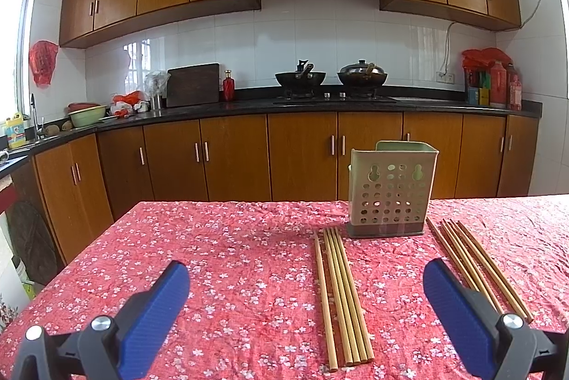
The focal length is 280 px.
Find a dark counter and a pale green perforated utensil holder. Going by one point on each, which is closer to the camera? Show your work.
Dark counter: at (355, 101), depth ~ 154.8 cm
Pale green perforated utensil holder: at (392, 189), depth ~ 40.9 cm
Compare the depths: 40.9 < 154.8
Closer to the camera: pale green perforated utensil holder
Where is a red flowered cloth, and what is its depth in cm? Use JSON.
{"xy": [236, 290], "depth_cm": 32.2}
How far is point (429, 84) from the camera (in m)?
1.978
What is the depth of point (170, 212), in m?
0.528
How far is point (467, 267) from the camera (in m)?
0.339
